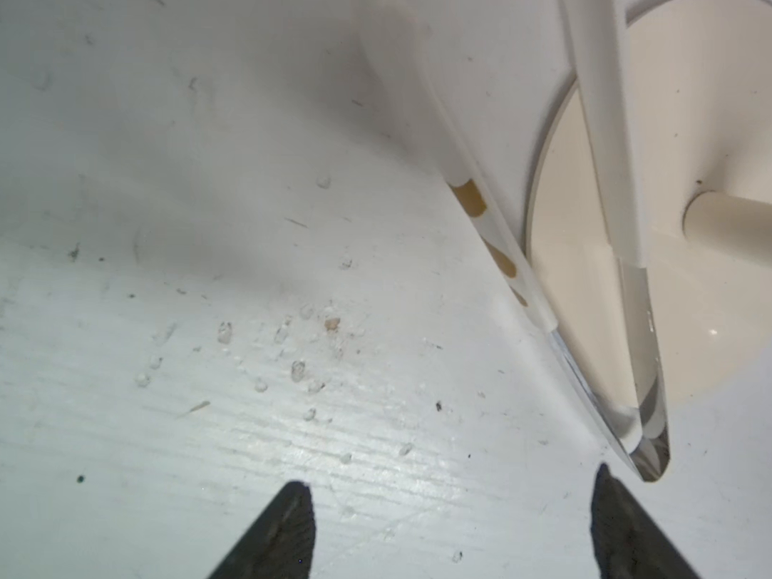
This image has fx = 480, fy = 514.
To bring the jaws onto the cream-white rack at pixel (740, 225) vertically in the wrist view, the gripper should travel two centimetres up.
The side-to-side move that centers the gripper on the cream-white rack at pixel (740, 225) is nine centimetres right.
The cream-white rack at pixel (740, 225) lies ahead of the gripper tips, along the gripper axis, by seven centimetres.
